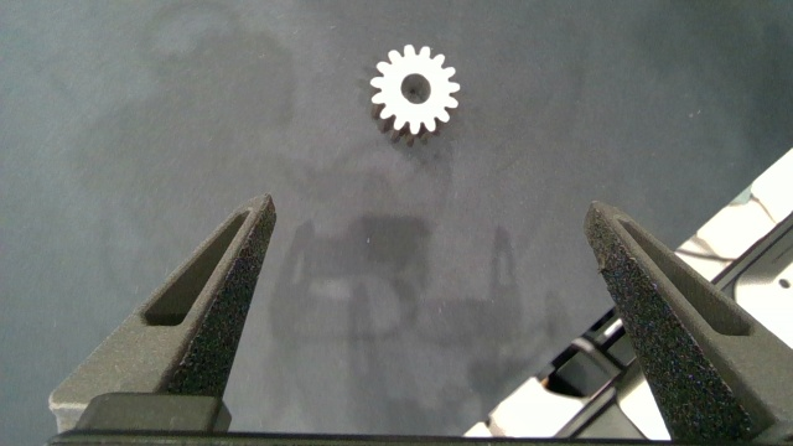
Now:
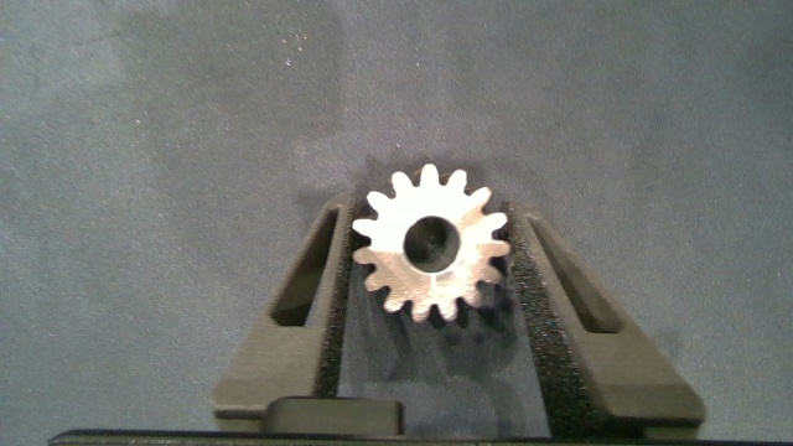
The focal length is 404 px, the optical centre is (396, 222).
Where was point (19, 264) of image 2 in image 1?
[201, 88]
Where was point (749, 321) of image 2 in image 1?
[636, 181]
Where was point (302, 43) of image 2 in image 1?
out of view
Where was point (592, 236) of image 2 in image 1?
[544, 115]
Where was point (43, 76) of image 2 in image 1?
out of view
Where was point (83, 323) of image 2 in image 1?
[234, 129]
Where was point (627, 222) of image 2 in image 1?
[566, 110]
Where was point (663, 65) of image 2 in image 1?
[591, 20]
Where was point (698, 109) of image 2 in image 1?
[611, 48]
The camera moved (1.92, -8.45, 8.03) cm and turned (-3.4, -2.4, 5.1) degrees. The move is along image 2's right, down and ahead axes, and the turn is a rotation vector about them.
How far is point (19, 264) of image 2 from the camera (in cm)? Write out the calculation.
Same point in image 1: (201, 88)
Lens distortion: small
Without the rotation = (201, 88) rotated by (3.4, 2.4, -5.1) degrees = (206, 81)
Parallax in x = 206 - 19 = 187 px
Pixels from centre = 206 - 396 = -190 px
Depth = (focal length * move right - pixels from centre * move ahead) / parallax = (404 * 1.92 - (-190) * 8.03) / 187 = (775.68 - (-1525.7)) / 187 = 2301.38 / 187 = 12.3 cm
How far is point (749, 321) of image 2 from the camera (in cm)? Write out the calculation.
Same point in image 1: (636, 181)
Lens distortion: small
Without the rotation = (636, 181) rotated by (3.4, 2.4, -5.1) degrees = (656, 132)
Parallax in y = 132 - 321 = -189 px
Pixels from centre = 132 - 222 = -90 px
Depth = (focal length * move down - pixels from centre * move ahead) / parallax = (404 * (-8.45) - (-90) * 8.03) / (-189) = (-3413.8 - (-722.7)) / (-189) = -2691.1 / (-189) = 14.2 cm
